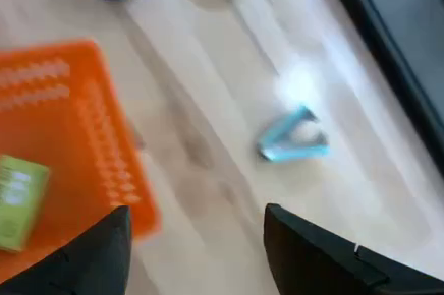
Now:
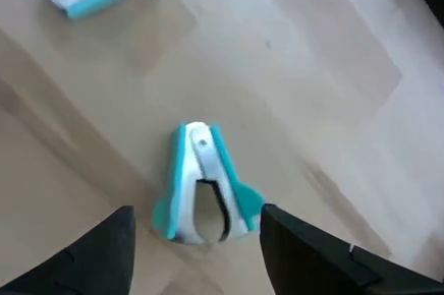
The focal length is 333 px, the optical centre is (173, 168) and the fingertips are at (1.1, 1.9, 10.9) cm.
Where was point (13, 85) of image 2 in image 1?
[233, 189]
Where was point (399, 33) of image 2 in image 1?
[431, 200]
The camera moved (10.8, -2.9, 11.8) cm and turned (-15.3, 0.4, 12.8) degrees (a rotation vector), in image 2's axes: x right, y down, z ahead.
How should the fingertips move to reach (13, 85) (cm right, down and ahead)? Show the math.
In image 1: (233, 189)
Lens distortion: small
Corrected for the turn = (233, 189) rotated by (15.3, -0.4, -12.8) degrees = (225, 86)
Shift in x = 225 − 13 = 212 px
Pixels from centre = 225 − 173 = 52 px
Depth = (focal length × move right − pixels from centre × move ahead) / shift = (333 × 10.8 − 52 × 11.8) / 212 = (3596.4 − 613.6) / 212 = 2982.8 / 212 = 14.1 cm
Right of the camera = (x − centre x) × depth / focal length = (13 − 173) × 14.1 / 333 = -6.8 cm
Down from the camera = (y − centre y) × depth / focal length = (85 − 168) × 14.1 / 333 = -3.5 cm
Offset = (right, down, depth) − fingertips = (-6.8, -3.5, 14.1) − (1.1, 1.9, 10.9) = (-7.9, -5.4, 3.2) cm
Would closing now pinch that exact spot? no
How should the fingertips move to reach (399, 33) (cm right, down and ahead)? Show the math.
In image 1: (431, 200)
Lens distortion: small, but there's too little parallax to triangulate reliably
Estimated depth ≈ 20.8 cm
Right of the camera ≈ 14.3 cm
Down from the camera ≈ -8.6 cm
Offset = (right, down, depth) − fingertips = (14.3, -8.6, 20.8) − (1.1, 1.9, 10.9) = (13.2, -10.5, 9.9) cm
Would closing now pinch that exact spot? no
